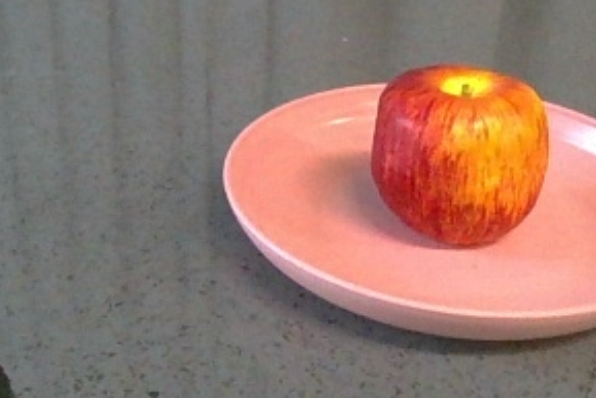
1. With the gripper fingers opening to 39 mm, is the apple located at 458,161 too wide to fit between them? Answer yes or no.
yes
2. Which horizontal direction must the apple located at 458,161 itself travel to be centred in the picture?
left
